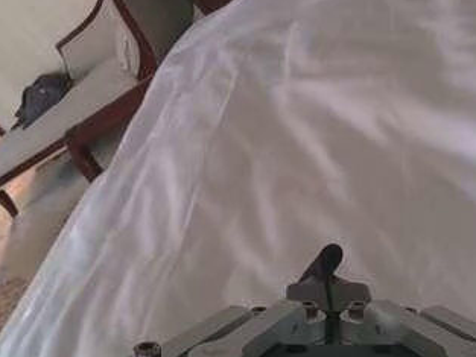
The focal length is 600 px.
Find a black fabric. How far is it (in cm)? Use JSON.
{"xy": [50, 87], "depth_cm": 379.0}
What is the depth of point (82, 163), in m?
1.888
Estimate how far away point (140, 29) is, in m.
2.992
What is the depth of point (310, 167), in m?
0.694
